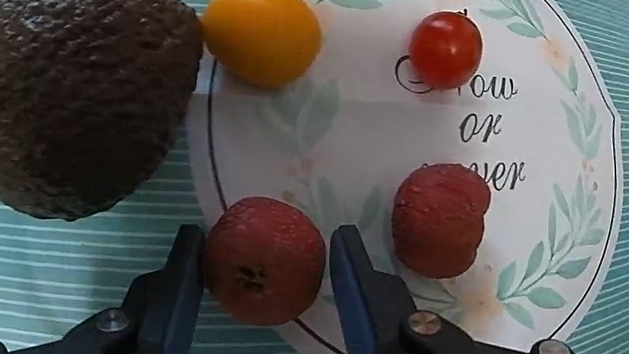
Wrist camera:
Suppose the cherry tomato seen at 445,49 and the small yellow-orange fruit seen at 261,44 swapped spots. In the image, which side of the small yellow-orange fruit seen at 261,44 would the cherry tomato seen at 445,49 then be on: right or left? -> left
Should the photographer's focus distance for the dark avocado be set farther or nearer compared with that for the small yellow-orange fruit seen at 261,44? -> nearer
If the robot visits the rough red fruit seen at 265,261 first and then the dark avocado, which way does it travel between them, left or right? -> left
With pixel x increasing to the right, is the image centre's x minus the dark avocado's x-coordinate negative or positive? -> positive
In a frame centered on the cherry tomato seen at 445,49 with image x pointing right, is the x coordinate of the rough red fruit seen at 265,261 positive or negative? -> negative
